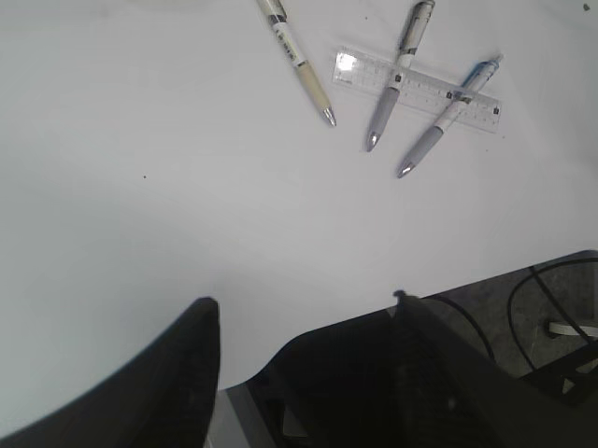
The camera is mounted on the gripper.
Operator: If air were blown at the pen at (484, 70) from the outside inward toward the photo's middle, which way would the pen at (484, 70) be pushed, right or left?
Robot: left
Operator: Which way should the pen at (484, 70) slide to reach the nearer side edge of the photo, right or left?
Robot: right
